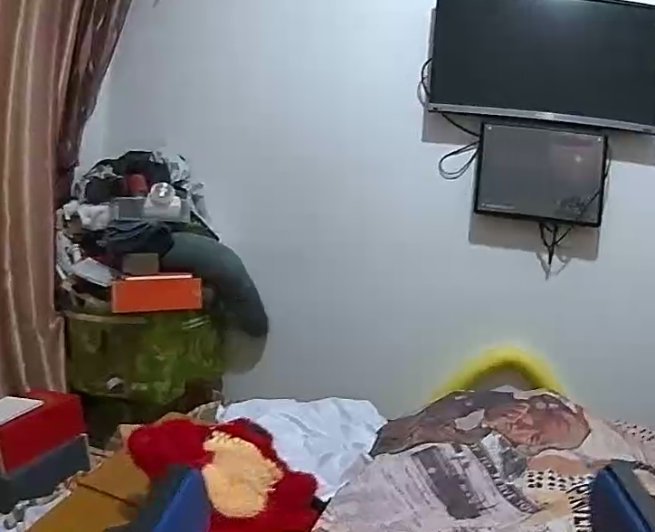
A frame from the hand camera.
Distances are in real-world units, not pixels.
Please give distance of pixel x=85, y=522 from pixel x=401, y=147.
~1.49m
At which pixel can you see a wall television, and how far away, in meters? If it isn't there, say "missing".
x=543, y=52, 1.58m
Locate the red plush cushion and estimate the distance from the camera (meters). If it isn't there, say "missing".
x=235, y=473, 0.75m
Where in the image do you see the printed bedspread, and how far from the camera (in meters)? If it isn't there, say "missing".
x=543, y=518, 0.67m
